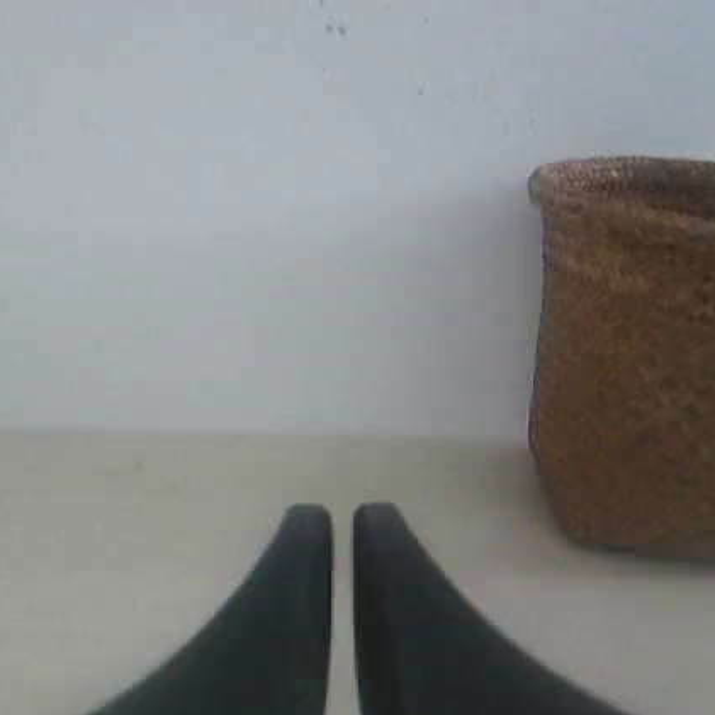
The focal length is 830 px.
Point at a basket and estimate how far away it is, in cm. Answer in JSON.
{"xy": [698, 357], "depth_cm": 48.8}
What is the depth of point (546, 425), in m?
0.605
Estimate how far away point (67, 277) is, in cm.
65.6
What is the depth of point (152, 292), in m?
0.664
